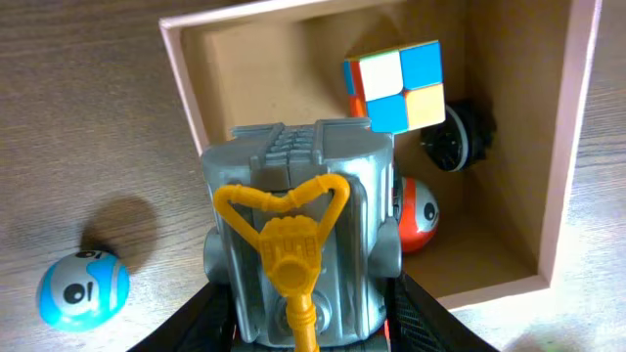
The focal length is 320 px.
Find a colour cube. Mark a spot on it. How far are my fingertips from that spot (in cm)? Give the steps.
Where the fingertips would meet: pixel (310, 289), depth: about 9.5 cm
Colour cube: pixel (394, 76), depth: about 19.1 cm
Forward = object depth - fingertip depth = 19.1 - 9.5 = 9.6 cm
Right of the fingertips: about 5.0 cm
Down from the fingertips: about -9.4 cm
Total distance = sqrt(forward^2 + right^2 + down^2) = sqrt(9.6^2 + 5.0^2 + (-9.4)^2) = 14.3 cm
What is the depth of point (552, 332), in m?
0.37
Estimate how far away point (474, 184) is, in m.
0.26
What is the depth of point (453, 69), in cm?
24.3
